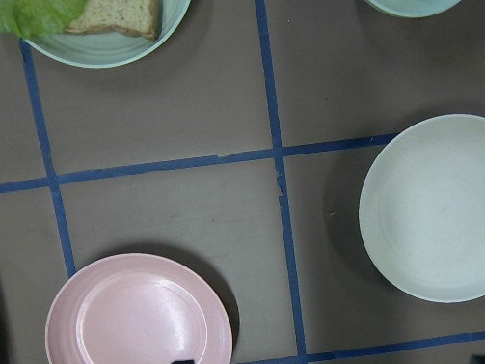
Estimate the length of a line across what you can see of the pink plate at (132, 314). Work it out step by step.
True size ≈ 19.8 cm
Opposite edges: (46, 348), (228, 320)
Apparent size = √((228 − 46)² + (348 − 320)²) = 184 px
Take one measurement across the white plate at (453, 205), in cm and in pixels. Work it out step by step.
True size ≈ 20.2 cm
Opposite edges: (453, 115), (453, 301)
Apparent size = 301 − 115 = 186 px
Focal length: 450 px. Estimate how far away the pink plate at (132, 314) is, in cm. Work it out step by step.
Distance = focal length × true size ÷ apparent size = 450 × 19.8 ÷ 184 = 48.4 cm
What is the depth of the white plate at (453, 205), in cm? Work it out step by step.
Distance = focal length × true size ÷ apparent size = 450 × 20.2 ÷ 186 = 48.9 cm
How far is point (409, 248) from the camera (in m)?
0.50
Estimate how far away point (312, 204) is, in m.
0.49
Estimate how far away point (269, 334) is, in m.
0.52
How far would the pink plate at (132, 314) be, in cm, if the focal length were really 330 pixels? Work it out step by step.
Distance = focal length × true size ÷ apparent size = 330 × 19.8 ÷ 184 = 35.5 cm
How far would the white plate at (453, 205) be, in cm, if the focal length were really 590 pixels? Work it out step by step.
Distance = focal length × true size ÷ apparent size = 590 × 20.2 ÷ 186 = 64.1 cm
